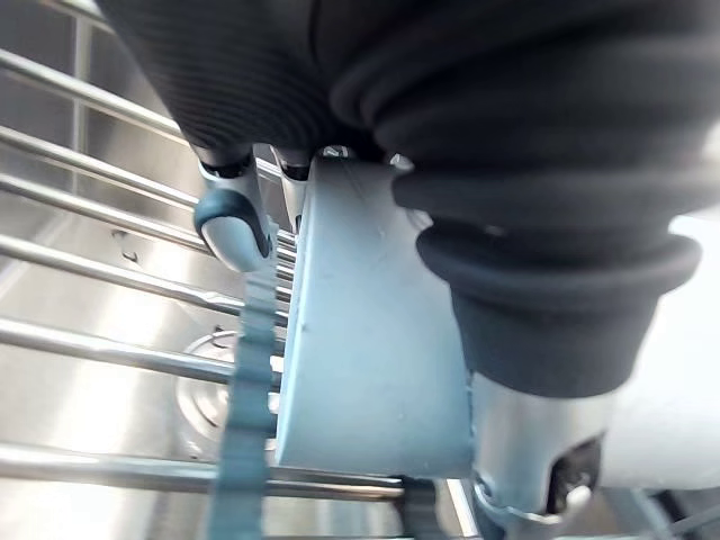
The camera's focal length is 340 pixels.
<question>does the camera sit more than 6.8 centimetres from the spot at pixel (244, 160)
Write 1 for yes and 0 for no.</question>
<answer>1</answer>
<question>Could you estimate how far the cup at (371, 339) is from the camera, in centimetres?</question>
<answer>8.3 centimetres</answer>
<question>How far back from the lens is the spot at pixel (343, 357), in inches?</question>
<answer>3.3 inches</answer>
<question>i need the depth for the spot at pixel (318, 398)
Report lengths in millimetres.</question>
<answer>83 millimetres</answer>
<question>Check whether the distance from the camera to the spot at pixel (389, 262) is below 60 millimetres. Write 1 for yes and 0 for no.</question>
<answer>0</answer>
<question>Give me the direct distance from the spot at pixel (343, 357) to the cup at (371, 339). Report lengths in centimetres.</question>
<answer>0.8 centimetres</answer>
